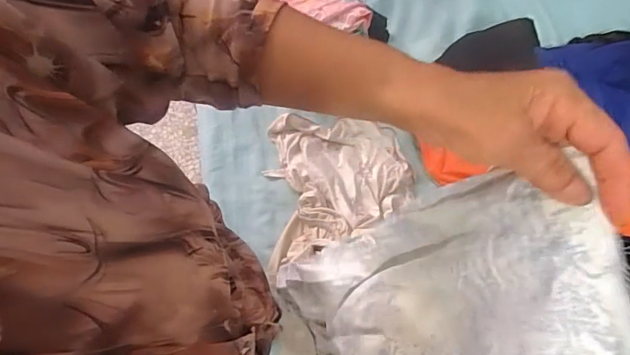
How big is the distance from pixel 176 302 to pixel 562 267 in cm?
22.8

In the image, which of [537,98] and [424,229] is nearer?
[537,98]

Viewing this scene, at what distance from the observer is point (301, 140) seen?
90.7 centimetres

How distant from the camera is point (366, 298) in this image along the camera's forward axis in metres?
0.589

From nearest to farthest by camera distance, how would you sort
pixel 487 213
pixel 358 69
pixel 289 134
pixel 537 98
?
pixel 537 98 → pixel 358 69 → pixel 487 213 → pixel 289 134

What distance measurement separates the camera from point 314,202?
839 millimetres

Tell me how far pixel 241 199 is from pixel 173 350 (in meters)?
0.655

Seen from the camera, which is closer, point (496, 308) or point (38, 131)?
point (38, 131)

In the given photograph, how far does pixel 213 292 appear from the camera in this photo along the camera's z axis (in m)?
0.301

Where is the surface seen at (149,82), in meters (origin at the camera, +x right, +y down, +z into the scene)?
(-0.113, -0.065, 0.307)

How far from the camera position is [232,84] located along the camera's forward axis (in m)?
0.345

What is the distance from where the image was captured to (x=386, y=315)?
1.694 feet

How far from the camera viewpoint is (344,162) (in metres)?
0.902

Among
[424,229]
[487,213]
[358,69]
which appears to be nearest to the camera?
[358,69]

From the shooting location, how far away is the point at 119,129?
0.938 ft

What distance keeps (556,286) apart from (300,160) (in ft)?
2.113

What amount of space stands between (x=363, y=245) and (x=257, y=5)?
0.354 meters

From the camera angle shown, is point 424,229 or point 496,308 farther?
point 424,229

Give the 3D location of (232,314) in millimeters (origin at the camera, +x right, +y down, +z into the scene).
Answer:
(-59, 98, 319)

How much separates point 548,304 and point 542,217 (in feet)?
0.171

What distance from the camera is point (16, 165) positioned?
0.668ft

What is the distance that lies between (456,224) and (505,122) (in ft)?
0.530

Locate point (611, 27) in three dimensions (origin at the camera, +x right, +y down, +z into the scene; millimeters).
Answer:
(602, -304, 985)
